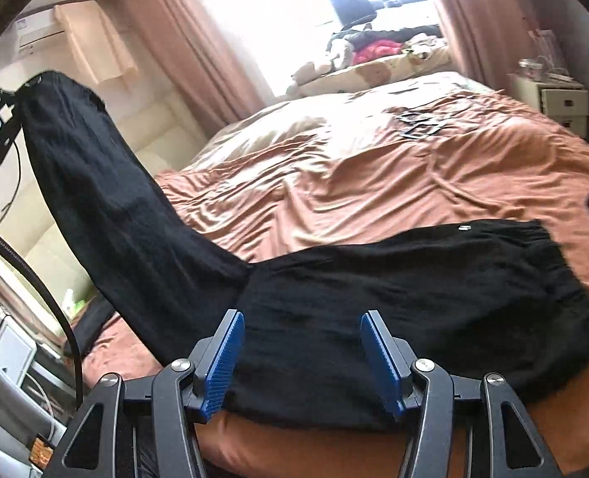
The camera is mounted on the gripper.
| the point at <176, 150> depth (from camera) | 159.0 centimeters. |
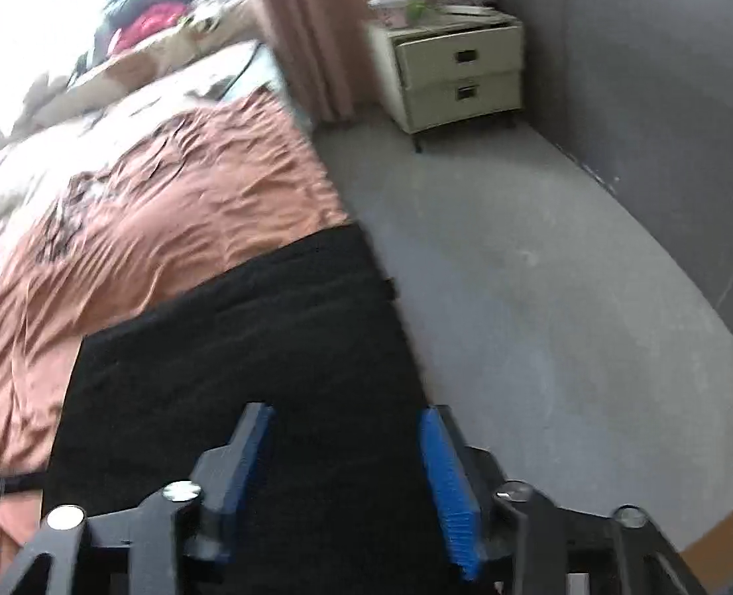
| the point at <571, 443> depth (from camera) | 63.0 centimeters. |
